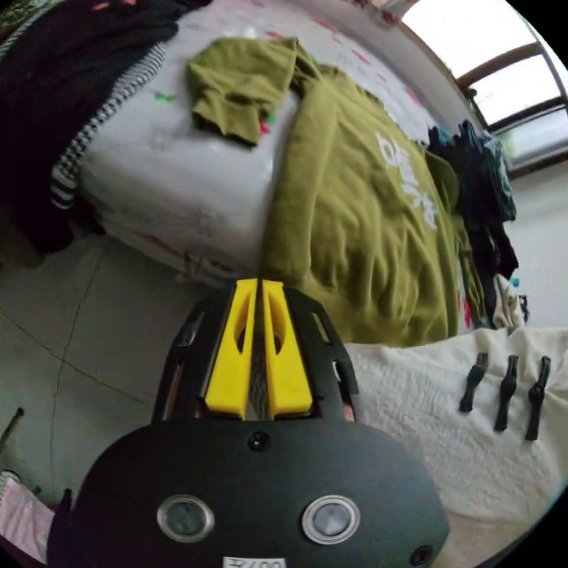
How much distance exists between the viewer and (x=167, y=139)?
0.676 feet

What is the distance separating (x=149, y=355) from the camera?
0.905 meters

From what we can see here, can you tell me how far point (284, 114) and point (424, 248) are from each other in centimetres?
39.9

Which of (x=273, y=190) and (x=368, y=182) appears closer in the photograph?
(x=273, y=190)

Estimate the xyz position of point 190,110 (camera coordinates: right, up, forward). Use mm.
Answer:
(-134, 265, 225)

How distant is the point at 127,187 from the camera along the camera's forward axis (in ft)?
0.666

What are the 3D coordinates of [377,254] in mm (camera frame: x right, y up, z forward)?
(163, 50, 337)

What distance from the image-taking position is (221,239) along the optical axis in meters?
0.256

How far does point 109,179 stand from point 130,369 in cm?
105.8

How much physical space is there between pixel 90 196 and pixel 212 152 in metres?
0.241

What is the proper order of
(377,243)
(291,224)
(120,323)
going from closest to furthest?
(291,224) < (377,243) < (120,323)

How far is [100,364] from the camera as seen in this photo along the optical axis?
30.12 inches

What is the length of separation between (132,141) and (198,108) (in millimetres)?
103

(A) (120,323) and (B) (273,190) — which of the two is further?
(A) (120,323)

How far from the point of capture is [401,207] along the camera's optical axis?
399mm

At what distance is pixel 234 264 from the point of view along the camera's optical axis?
0.310 meters

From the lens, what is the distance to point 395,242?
376 millimetres

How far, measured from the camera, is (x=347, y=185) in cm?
34.2

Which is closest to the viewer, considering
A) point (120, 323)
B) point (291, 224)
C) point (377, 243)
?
point (291, 224)

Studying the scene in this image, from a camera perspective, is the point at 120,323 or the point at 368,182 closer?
the point at 368,182

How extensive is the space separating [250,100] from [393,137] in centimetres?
50.3

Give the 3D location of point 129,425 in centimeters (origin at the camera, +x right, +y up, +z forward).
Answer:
(-82.6, -78.9, 76.1)

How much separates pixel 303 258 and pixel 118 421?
4.262 feet
